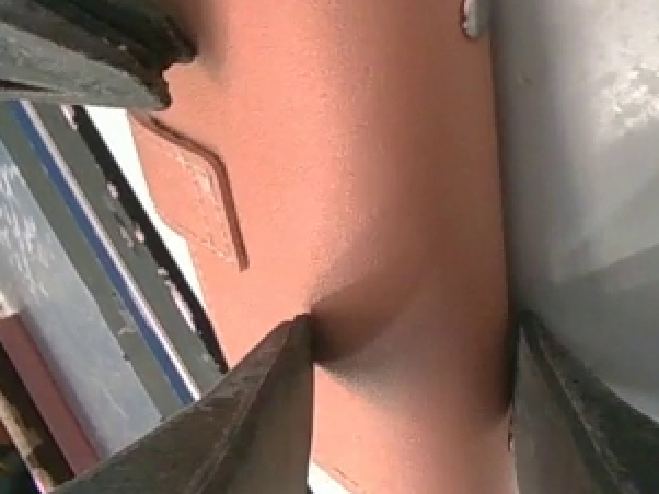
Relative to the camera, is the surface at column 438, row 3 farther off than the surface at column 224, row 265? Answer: No.
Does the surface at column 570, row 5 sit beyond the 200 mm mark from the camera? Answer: No.
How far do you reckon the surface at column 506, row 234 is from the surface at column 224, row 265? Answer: 56 mm.
